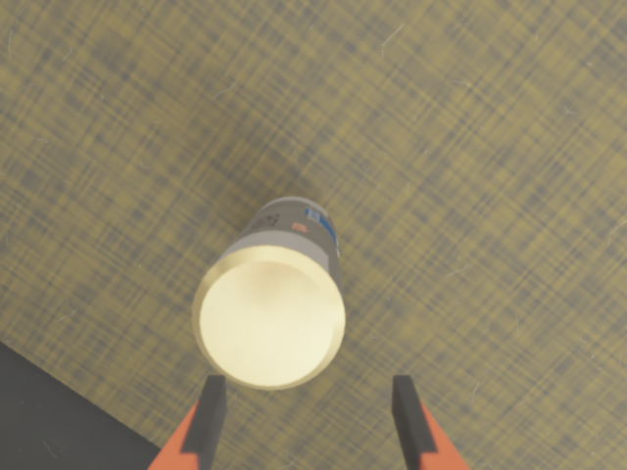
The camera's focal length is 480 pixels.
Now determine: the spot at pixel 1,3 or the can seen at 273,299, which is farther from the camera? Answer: The spot at pixel 1,3.
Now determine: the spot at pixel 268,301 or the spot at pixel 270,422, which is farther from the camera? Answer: The spot at pixel 270,422.
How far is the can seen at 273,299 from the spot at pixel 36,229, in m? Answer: 0.210 metres.
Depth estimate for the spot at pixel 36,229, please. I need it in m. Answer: 0.296 metres.
